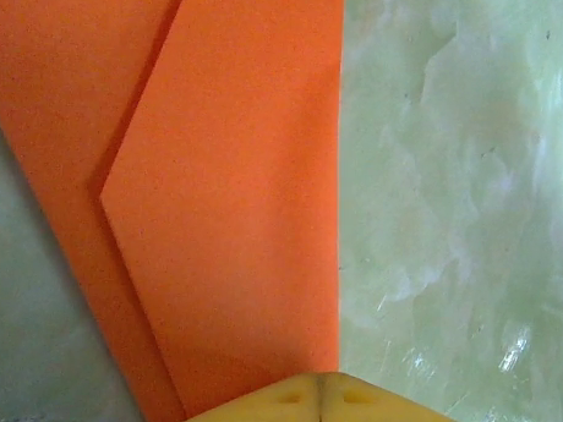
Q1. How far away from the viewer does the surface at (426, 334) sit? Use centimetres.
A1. 12.6 centimetres from the camera.

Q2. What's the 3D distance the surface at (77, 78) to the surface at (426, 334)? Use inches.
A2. Looks like 4.1 inches.

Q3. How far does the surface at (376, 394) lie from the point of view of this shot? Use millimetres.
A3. Roughly 79 millimetres from the viewpoint.

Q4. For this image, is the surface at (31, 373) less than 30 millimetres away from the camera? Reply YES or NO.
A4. NO

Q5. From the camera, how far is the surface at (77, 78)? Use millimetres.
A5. I'd say 65 millimetres.

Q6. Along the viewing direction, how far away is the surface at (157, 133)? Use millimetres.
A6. 72 millimetres from the camera.

